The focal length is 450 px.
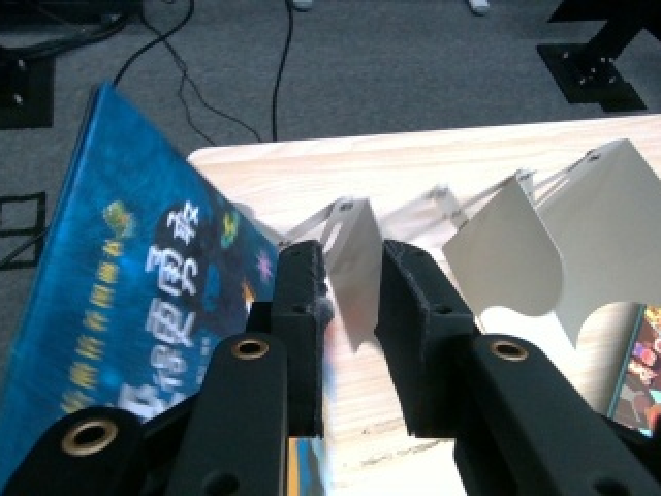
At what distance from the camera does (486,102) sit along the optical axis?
163.3 centimetres

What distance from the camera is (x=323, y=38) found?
1.612m

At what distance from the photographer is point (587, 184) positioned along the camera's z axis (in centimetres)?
40.8

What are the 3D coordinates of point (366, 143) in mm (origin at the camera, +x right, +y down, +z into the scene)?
(43, -124, 536)

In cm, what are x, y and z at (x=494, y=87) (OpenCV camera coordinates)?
(60.6, -59.2, 167.7)

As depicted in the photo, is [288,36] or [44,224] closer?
[44,224]

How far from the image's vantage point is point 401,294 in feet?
0.302

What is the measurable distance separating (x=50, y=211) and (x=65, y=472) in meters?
1.251

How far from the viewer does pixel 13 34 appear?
4.368 feet

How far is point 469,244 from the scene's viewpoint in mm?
423

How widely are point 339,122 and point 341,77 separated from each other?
0.208 meters

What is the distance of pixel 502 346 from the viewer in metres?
0.074

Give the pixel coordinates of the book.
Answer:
[131, 311]

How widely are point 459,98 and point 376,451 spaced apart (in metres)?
1.478

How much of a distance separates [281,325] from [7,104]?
150.2 centimetres

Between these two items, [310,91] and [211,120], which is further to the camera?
[310,91]

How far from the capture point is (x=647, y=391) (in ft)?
1.399

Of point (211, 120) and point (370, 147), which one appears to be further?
point (211, 120)
